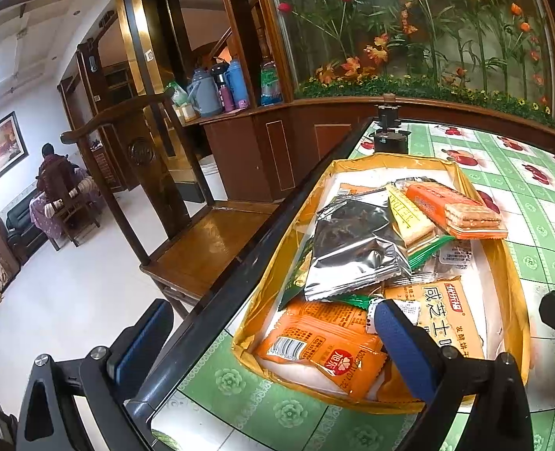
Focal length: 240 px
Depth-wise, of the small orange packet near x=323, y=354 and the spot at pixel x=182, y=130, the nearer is the small orange packet near x=323, y=354.
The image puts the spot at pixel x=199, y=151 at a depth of 197.0 cm.
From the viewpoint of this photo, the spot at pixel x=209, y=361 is 15.8 cm away.
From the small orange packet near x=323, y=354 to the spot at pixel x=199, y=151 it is 210.8 cm.
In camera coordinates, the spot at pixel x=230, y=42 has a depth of 135.1 cm.
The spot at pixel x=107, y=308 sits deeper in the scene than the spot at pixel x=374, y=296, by 109.0 cm.
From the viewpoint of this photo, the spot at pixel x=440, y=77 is 89.3 cm away.
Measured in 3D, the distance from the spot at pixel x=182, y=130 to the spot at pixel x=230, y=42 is 113.2 cm.
